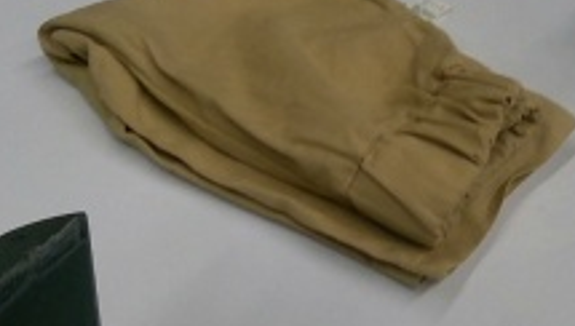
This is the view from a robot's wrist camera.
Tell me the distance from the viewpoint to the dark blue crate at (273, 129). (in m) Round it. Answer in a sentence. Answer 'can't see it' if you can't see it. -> can't see it
What's the depth to the garment at (295, 97)? (in m) Round it. Answer in a sentence. Answer 'can't see it' if you can't see it. -> The range from the camera to the garment at (295, 97) is 0.25 meters.
How far are the spot at (30, 300) and the spot at (140, 76) from each other? (in m) Round it. Answer in a sentence. -> The distance separating the spot at (30, 300) and the spot at (140, 76) is roughly 0.21 meters.
The spot at (407, 265) is less than 0.4 meters from camera, true? Reply YES or NO. -> YES
